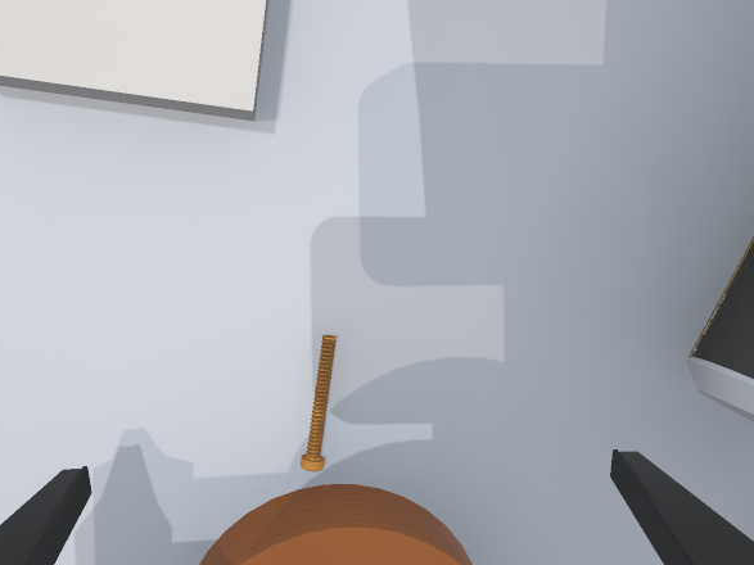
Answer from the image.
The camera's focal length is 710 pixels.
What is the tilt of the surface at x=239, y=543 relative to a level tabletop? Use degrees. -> 90
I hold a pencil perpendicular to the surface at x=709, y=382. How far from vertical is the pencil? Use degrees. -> 84
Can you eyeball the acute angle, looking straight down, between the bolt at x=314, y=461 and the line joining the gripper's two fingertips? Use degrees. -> 80
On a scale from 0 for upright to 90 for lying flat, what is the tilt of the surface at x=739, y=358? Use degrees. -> 6
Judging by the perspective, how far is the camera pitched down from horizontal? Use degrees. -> 79
